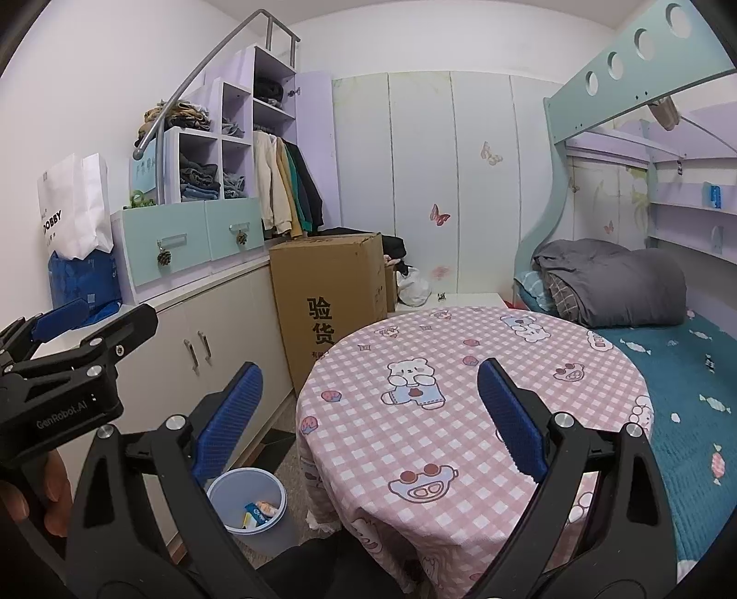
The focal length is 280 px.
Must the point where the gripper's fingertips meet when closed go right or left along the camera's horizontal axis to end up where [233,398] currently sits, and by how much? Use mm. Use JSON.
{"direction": "left", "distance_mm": 48}

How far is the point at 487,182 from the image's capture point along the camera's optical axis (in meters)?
1.524

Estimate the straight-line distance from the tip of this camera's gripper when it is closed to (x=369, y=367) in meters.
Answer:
0.337

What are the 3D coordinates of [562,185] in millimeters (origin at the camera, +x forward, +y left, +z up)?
(1377, -1175, 599)

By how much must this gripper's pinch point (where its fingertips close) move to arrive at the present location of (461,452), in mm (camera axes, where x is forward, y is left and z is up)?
(124, -96, -143)

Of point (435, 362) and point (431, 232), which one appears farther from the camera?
point (431, 232)

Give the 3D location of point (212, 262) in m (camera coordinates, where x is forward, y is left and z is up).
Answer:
(0.984, 0.616, 0.081)

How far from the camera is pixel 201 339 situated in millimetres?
804

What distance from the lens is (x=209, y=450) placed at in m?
0.062

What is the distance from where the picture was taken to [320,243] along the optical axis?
1.131 meters

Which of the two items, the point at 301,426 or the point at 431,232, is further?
the point at 431,232

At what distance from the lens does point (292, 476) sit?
0.902 metres

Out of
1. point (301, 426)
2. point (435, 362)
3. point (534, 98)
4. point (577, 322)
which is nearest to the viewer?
point (301, 426)

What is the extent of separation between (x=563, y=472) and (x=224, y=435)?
98 millimetres

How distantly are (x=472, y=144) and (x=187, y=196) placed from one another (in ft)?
4.971

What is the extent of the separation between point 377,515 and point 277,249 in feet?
3.598

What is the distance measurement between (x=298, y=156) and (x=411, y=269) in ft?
3.089

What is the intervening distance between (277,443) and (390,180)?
1558 mm

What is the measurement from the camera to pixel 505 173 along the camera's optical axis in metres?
1.480

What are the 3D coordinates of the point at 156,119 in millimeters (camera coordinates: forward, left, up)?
(654, 746, 574)

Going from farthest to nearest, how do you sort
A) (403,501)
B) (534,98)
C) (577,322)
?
1. (534,98)
2. (577,322)
3. (403,501)

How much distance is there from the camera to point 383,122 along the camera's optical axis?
1.556 m

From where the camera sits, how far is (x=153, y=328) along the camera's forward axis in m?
0.120

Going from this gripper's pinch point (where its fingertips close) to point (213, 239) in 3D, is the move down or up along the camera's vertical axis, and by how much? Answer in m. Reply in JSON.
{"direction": "up", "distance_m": 0.207}

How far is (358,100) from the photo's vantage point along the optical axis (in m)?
1.540

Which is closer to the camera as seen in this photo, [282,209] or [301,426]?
[301,426]

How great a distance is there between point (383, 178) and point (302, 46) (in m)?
1.216
